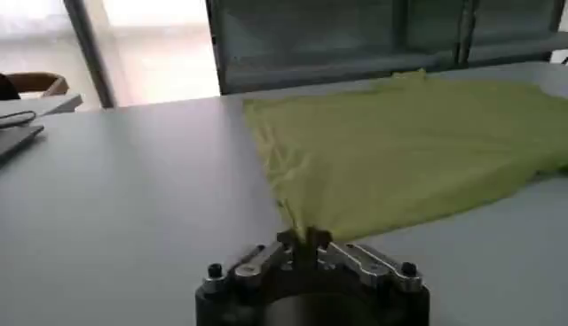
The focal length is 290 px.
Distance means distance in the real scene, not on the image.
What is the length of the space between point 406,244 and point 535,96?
18.31 inches

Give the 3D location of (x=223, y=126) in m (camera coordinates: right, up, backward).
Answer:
(-0.099, 0.065, -0.470)

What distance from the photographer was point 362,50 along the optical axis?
143.0cm

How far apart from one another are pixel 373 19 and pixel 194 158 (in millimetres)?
1460

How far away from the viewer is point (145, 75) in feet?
5.420

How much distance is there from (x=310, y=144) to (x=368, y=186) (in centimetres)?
11.5

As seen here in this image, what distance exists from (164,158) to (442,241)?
0.326 meters

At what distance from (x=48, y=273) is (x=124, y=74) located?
5.595ft

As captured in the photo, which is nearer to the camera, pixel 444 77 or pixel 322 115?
pixel 322 115

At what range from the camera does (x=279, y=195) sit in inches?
10.81

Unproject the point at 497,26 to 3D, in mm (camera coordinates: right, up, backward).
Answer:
(1194, 791, -1632)

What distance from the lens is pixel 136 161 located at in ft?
1.230

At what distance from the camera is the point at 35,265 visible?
22.3 cm

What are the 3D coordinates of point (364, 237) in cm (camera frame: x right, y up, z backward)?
(6.1, -5.5, -22.6)

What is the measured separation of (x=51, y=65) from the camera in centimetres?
157.3

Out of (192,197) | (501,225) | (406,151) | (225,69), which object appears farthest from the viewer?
(225,69)

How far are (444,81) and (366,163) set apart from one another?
42.7cm

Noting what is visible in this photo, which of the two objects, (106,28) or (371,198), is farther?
(106,28)

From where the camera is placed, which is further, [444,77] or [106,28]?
[106,28]

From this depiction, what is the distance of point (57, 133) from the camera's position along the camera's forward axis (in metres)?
0.495

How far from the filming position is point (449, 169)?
296 mm

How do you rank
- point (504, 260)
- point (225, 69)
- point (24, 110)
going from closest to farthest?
point (504, 260)
point (24, 110)
point (225, 69)

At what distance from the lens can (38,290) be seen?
20.2cm
